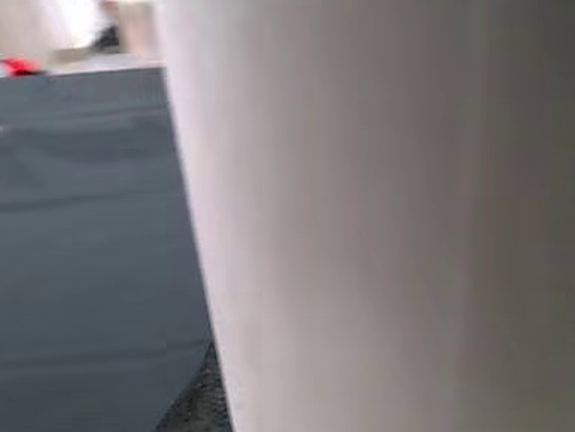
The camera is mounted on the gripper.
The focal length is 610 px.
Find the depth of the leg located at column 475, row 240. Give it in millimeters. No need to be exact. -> Roughly 46 millimetres
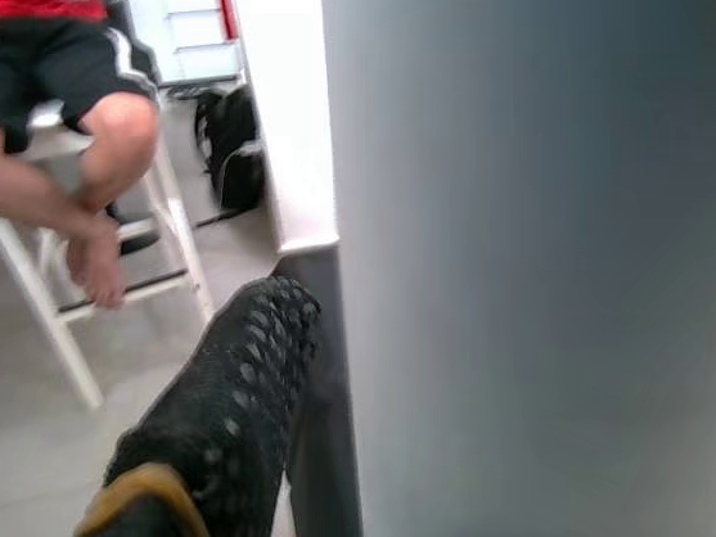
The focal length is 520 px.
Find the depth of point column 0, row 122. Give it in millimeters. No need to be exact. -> Roughly 994 millimetres
